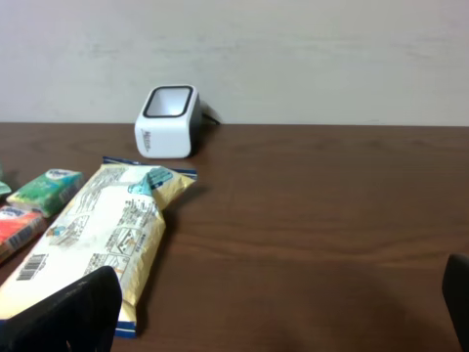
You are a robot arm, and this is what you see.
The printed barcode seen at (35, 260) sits 11.3 in from the gripper's fingertips.
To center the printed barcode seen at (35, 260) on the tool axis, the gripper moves 8.5 in left and 4.6 in down.
